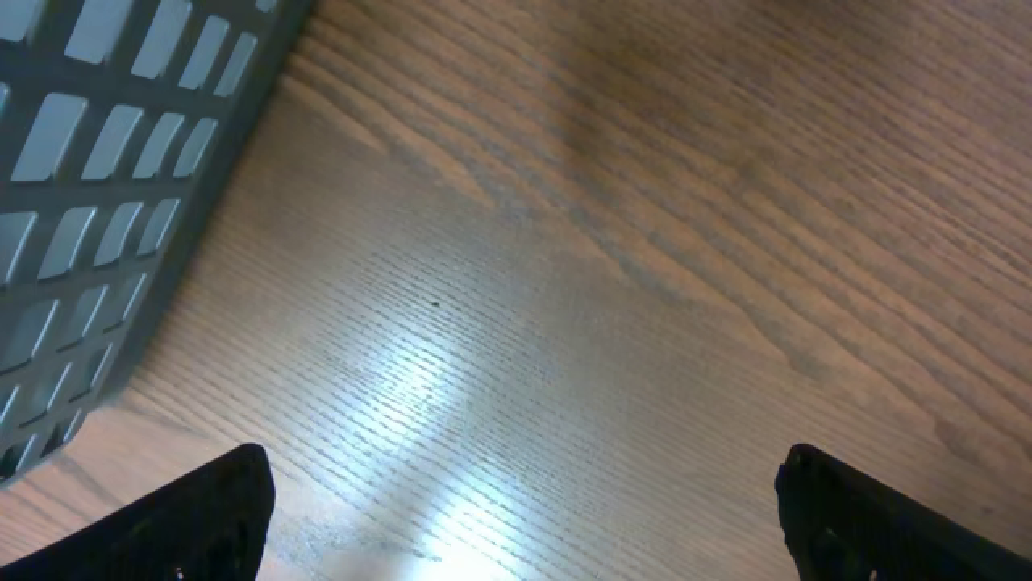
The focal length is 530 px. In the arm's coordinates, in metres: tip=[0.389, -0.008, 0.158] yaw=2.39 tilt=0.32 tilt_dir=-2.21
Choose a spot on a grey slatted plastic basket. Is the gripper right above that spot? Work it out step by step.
Grey slatted plastic basket: at (137, 78)
Spot straight below the gripper: (530, 313)
Offset right in the image ≈ -0.116 m
Offset up in the image ≈ 0.086 m
Image right, in the arm's axes = (cos(yaw), sin(yaw)) = (cos(2.39), sin(2.39)) = (-0.731, 0.683)
Image up, in the arm's axes = (-sin(yaw), cos(yaw)) = (-0.683, -0.731)
Move = offset right × image right + offset up × image up = -0.116 × (-0.731, 0.683) + 0.086 × (-0.683, -0.731) = (0.026, -0.142) m
Target = tip + move = (0.389, -0.008) + (0.026, -0.142) = (0.415, -0.150) m
Distance to move = √(0.026² + (-0.142)²) = 0.144 m
Lined up (within 0.02 m)? 0.144 ≥ 0.02, so no
